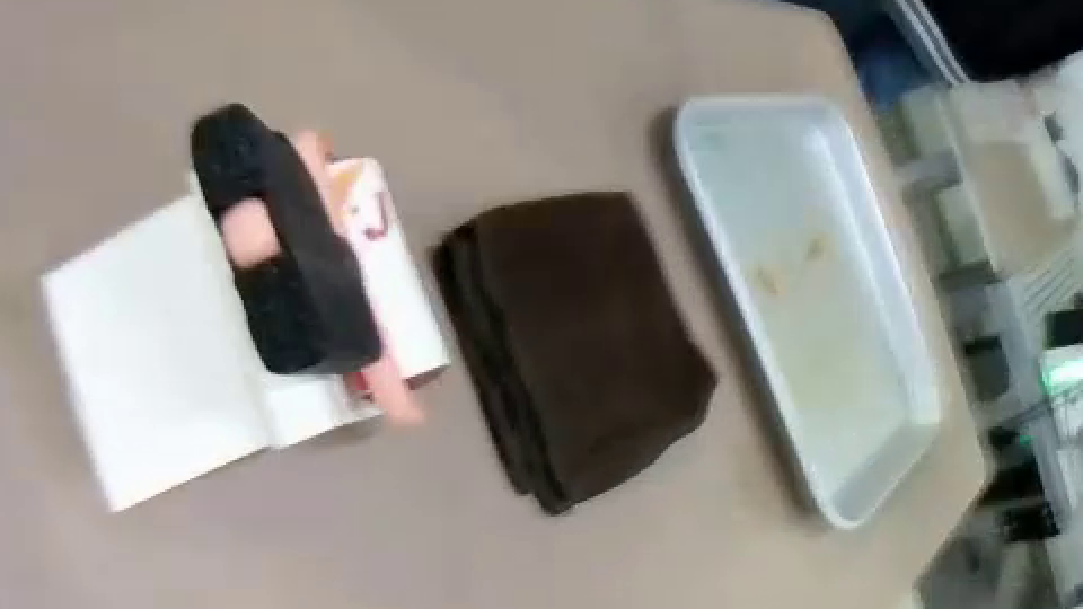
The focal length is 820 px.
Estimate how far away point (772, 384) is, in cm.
57.9
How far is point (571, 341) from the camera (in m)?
0.47
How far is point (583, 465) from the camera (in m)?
0.47
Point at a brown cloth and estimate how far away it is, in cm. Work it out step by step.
Pixel: (585, 364)
Opposite edges: (509, 207), (635, 474)
Size in pixels = √((635 - 509)² + (474 - 207)²) = 295 px
Real size ≈ 17.5 cm
Depth = focal length · real size / size in pixels = 820 · 17.5 / 295 = 48.6 cm
